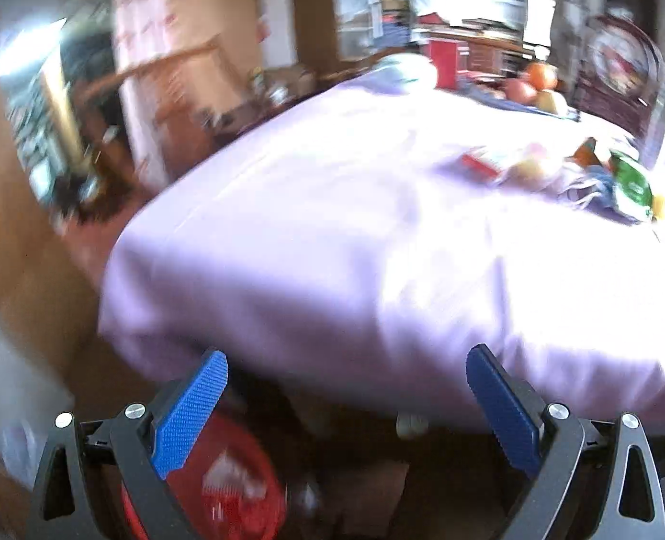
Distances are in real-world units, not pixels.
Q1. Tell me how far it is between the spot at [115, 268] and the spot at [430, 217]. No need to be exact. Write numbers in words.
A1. Twenty-nine centimetres

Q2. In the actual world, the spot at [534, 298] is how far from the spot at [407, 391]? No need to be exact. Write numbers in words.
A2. Ten centimetres

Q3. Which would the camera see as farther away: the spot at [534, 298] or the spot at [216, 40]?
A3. The spot at [216, 40]

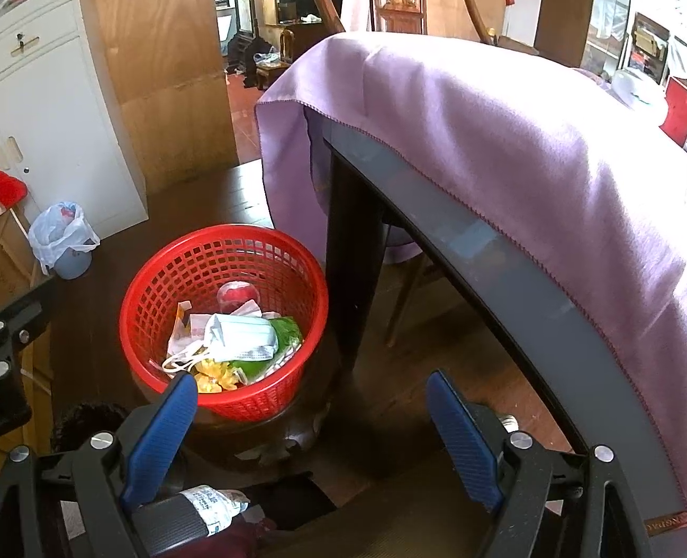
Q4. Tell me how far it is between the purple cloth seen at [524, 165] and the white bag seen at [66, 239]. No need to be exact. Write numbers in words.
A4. One hundred twenty-five centimetres

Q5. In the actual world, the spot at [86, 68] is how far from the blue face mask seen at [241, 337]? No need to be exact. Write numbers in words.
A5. One hundred eleven centimetres

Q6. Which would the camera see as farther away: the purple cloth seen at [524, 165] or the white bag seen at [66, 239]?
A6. The white bag

